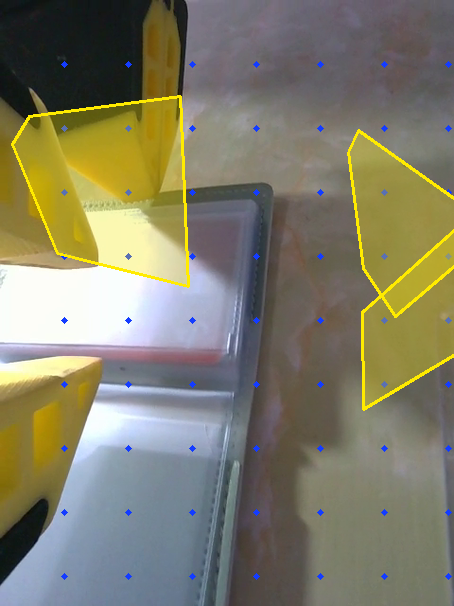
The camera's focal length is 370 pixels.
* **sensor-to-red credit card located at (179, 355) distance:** 10.8 centimetres.
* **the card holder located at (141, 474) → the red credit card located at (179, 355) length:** 3.3 centimetres.
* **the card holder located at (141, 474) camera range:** 9.7 centimetres.
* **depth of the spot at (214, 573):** 8.3 centimetres.
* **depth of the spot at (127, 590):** 8.4 centimetres.
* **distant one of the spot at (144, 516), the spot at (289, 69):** The spot at (289, 69).
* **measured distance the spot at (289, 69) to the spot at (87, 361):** 19.3 centimetres.
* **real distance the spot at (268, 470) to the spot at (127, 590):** 4.2 centimetres.
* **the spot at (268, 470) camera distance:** 9.7 centimetres.
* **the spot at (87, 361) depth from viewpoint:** 8.5 centimetres.
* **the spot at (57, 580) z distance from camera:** 8.8 centimetres.
